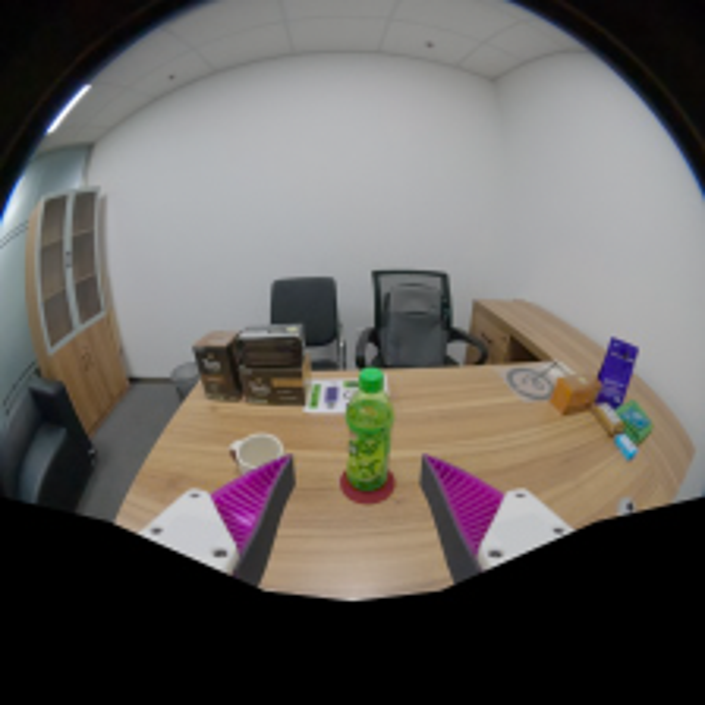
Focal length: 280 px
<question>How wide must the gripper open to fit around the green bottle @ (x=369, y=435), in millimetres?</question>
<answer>Somewhere near 52 millimetres.</answer>
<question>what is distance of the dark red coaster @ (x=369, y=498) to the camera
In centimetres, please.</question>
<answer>The dark red coaster @ (x=369, y=498) sits about 37.8 centimetres away.</answer>
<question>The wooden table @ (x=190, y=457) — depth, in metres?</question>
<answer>0.433 metres, roughly.</answer>
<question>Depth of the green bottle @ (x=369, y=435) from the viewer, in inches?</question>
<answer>About 13.2 inches.</answer>
